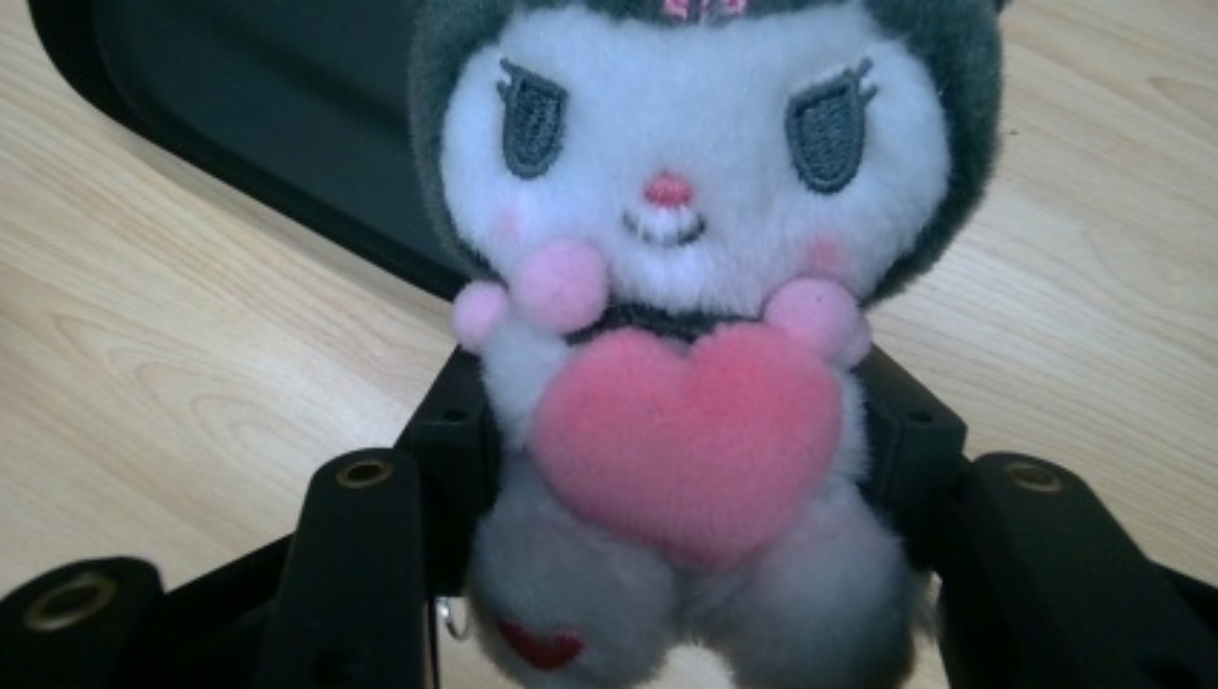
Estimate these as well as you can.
[request] Please tell me the depth of the pink heart at <682, 443> as seen from the camera. Use a full sentence.
[reply] The pink heart at <682, 443> sits 68 millimeters from the camera.
[request] Could you tell me whether the pink heart at <682, 443> would fit into a gap 67 millimeters wide?
[reply] yes
[request] Estimate the distance that separates the pink heart at <682, 443> and the plush toy at <708, 162>. Use a full sentence.
[reply] The vector from the pink heart at <682, 443> to the plush toy at <708, 162> has a length of 31 millimeters.
[request] How far is the plush toy at <708, 162> from me, looking through this camera? Use a full sentence.
[reply] From where the picture was taken, the plush toy at <708, 162> is about 70 millimeters away.
